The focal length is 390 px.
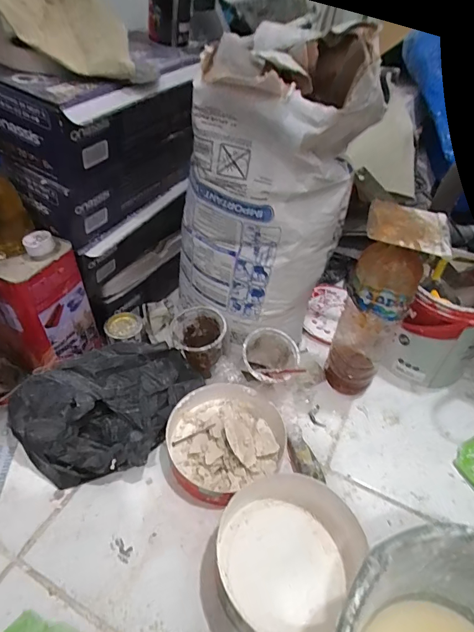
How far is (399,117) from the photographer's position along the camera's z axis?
33.61 inches

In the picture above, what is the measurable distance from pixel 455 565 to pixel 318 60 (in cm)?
58.6

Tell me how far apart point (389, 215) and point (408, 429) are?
359mm

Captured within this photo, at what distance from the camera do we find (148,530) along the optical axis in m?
0.522

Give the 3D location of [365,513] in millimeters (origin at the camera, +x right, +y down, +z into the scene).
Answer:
(182, 281, 559)

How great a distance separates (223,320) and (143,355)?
0.480 feet

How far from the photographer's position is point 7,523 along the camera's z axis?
1.693 ft

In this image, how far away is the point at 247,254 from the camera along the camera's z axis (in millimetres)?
582

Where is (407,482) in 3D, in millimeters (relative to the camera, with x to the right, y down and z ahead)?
(254, 249, 588)

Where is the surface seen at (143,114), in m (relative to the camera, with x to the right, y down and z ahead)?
(-0.130, -0.280, 0.547)

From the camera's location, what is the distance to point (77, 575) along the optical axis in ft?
1.577

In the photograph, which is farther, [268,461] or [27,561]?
[268,461]

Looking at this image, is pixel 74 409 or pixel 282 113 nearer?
pixel 282 113

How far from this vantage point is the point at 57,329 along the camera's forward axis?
0.598 meters

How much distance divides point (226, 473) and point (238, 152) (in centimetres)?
43.7

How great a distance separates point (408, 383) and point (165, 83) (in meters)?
0.639

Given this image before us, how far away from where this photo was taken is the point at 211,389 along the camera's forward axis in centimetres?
63.8

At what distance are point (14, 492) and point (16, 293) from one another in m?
0.275

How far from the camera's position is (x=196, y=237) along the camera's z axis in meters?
0.614

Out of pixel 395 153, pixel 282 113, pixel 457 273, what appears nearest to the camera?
pixel 282 113

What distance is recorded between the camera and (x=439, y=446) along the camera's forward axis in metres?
0.635

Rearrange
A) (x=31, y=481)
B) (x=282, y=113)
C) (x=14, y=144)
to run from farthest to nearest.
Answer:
(x=31, y=481) > (x=14, y=144) > (x=282, y=113)

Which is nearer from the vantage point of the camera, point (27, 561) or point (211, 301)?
point (27, 561)
